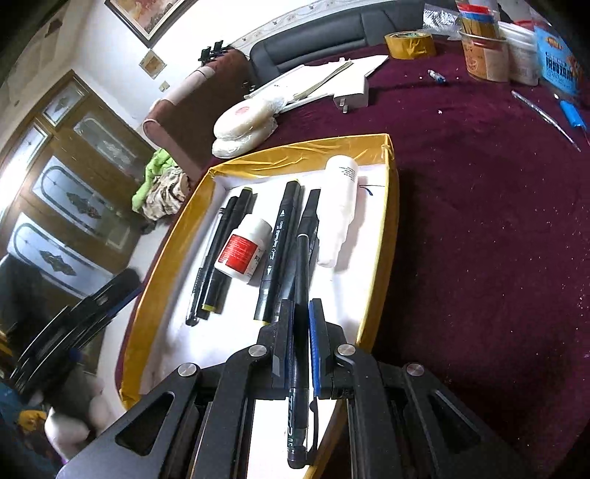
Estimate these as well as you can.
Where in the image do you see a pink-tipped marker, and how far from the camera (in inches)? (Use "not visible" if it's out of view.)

not visible

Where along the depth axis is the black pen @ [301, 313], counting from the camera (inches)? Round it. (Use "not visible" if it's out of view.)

5 inches.

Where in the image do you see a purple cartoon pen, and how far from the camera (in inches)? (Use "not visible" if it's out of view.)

not visible

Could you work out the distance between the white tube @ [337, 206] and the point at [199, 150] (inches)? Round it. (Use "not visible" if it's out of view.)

I get 50 inches.

